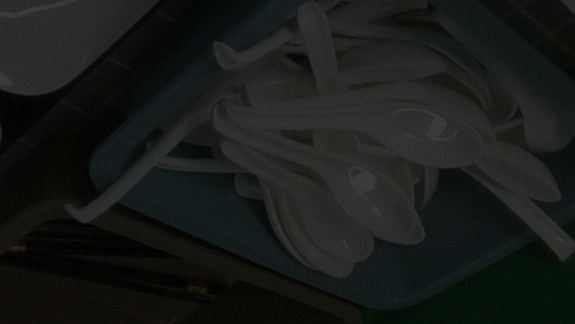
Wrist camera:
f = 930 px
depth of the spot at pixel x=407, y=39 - 54.1cm.
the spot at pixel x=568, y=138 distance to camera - 61.7cm.
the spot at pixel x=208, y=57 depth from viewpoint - 46.8cm.
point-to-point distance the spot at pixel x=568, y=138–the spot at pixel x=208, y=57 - 26.9cm.
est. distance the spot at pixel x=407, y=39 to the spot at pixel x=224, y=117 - 11.6cm.
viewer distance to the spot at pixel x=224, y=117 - 51.2cm.
